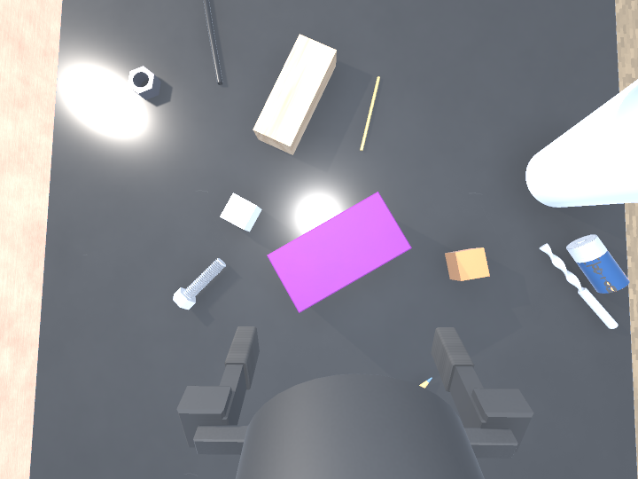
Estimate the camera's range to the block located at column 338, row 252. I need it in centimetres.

25.8

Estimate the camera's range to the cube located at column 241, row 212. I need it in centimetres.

30.1

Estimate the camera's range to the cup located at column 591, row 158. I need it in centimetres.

23.1

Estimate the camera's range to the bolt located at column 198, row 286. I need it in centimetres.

31.0

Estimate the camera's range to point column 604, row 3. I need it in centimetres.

33.3

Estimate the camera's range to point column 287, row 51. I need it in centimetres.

33.8

